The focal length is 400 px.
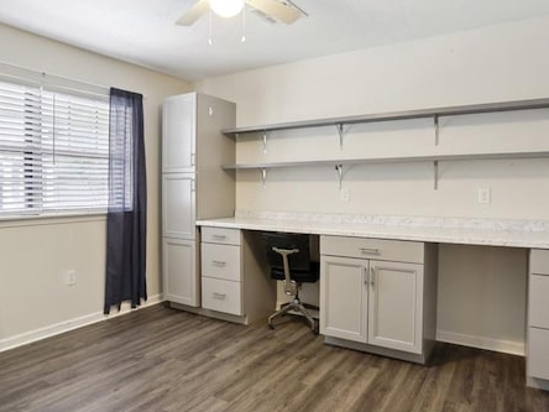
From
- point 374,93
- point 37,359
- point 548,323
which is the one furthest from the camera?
point 374,93

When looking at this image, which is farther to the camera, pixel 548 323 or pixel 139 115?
pixel 139 115

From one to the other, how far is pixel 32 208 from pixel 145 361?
1.48m

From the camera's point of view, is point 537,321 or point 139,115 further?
point 139,115

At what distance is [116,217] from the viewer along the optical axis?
11.7 ft

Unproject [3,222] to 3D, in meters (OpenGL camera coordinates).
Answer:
(-1.97, -0.11, -2.83)

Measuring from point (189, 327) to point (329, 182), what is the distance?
1756 millimetres

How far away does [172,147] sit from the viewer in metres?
3.81

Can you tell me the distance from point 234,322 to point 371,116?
82.4 inches

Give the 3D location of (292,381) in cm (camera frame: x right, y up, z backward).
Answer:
(11, -108, -246)

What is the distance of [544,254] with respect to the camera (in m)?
2.28

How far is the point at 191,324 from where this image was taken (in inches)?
137

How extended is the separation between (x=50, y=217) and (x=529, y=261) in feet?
11.1

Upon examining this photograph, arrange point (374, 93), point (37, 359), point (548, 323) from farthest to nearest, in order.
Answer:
1. point (374, 93)
2. point (37, 359)
3. point (548, 323)

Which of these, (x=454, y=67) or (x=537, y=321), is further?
(x=454, y=67)

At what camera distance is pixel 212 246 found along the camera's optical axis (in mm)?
3581

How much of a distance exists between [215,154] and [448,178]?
2089mm

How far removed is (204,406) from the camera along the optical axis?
2.17 meters

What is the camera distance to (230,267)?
3.47m

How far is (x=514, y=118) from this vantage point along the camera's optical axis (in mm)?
2855

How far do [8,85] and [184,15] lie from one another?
5.10ft

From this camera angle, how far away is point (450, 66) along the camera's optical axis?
10.1ft

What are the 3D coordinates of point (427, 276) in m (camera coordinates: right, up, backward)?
(1.03, -0.47, -2.71)
